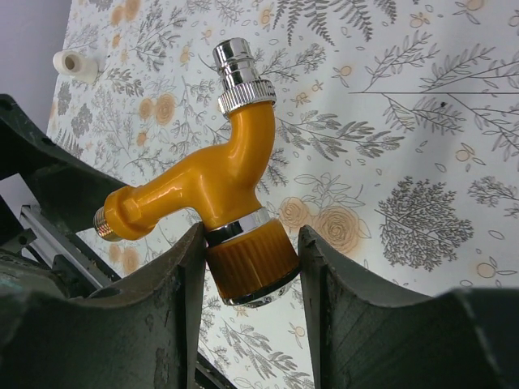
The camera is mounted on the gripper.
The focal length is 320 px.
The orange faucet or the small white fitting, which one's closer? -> orange faucet
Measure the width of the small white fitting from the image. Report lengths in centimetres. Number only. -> 3.5
